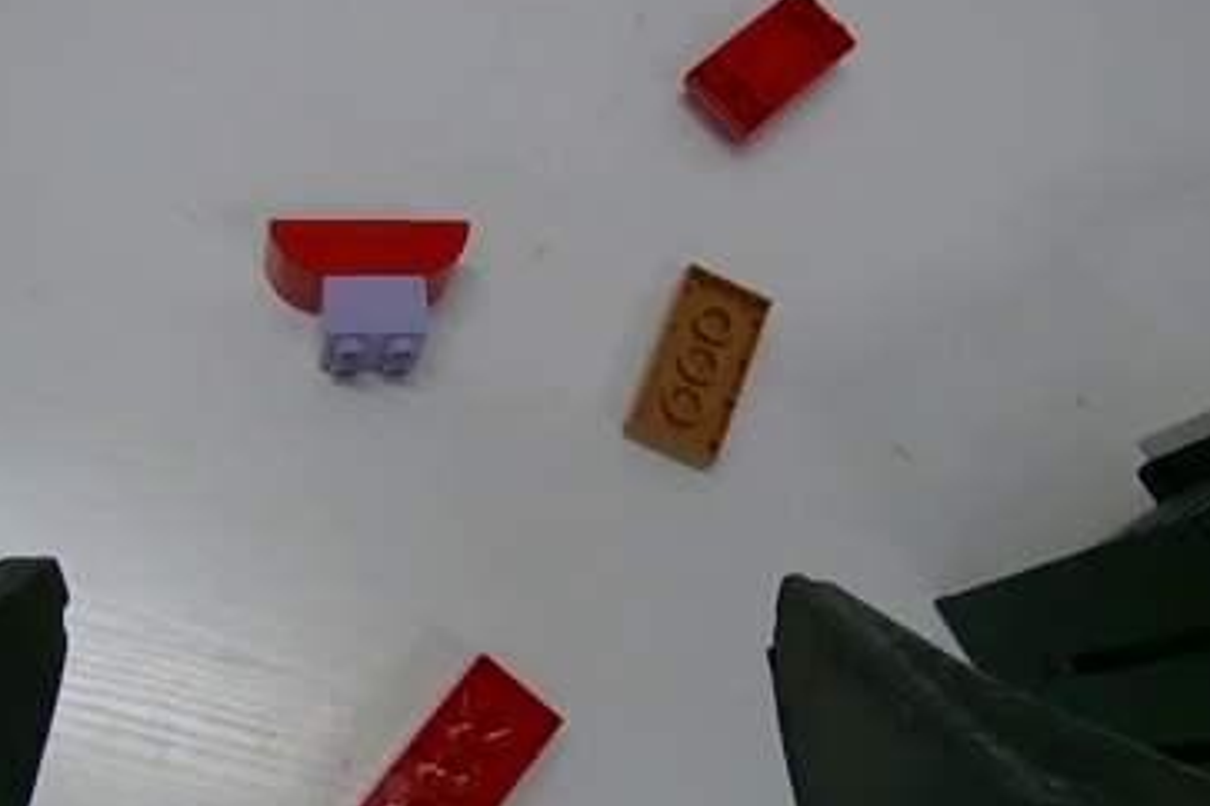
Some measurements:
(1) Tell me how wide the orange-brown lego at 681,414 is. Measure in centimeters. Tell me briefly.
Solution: Width-wise, the orange-brown lego at 681,414 comes in at 3.0 centimeters.
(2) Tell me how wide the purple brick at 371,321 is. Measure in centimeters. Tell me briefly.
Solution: Width-wise, the purple brick at 371,321 comes in at 3.2 centimeters.
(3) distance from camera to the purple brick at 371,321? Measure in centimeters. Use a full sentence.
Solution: The camera sees the purple brick at 371,321 at a depth of 39.7 centimeters.
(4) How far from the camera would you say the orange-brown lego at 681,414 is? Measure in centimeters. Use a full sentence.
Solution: The range from the camera to the orange-brown lego at 681,414 is 43.2 centimeters.
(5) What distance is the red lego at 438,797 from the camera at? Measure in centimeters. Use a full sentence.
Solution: In camera coordinates, the red lego at 438,797 has a depth of 37.5 centimeters.
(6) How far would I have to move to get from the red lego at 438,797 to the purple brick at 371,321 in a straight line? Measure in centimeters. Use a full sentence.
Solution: The 3D distance between the red lego at 438,797 and the purple brick at 371,321 comes to 14.2 centimeters.
